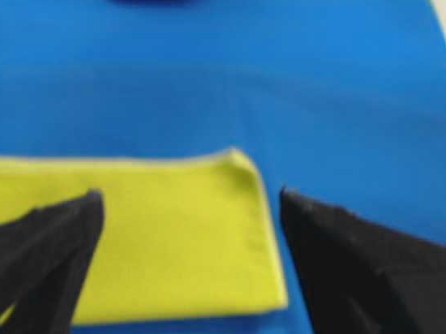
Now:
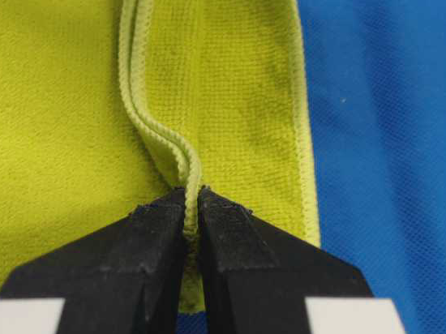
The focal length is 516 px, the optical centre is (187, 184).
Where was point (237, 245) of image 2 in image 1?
on the gripper
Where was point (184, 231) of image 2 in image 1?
moved
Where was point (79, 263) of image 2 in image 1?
on the gripper
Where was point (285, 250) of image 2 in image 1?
on the gripper
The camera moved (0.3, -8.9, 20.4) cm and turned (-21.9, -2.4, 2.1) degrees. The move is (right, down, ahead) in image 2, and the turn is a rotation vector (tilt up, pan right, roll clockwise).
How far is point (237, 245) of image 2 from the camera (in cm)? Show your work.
In image 1: it moves with the camera, so can't triangulate
Depth ≈ 10.8 cm
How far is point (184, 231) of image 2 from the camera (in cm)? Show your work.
In image 1: it moved, so can't triangulate
Depth ≈ 14.6 cm
